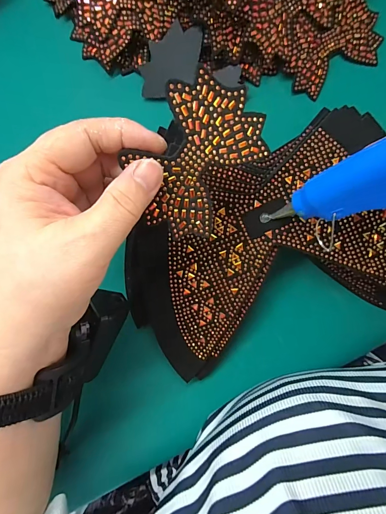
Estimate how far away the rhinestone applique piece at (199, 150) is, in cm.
16.2
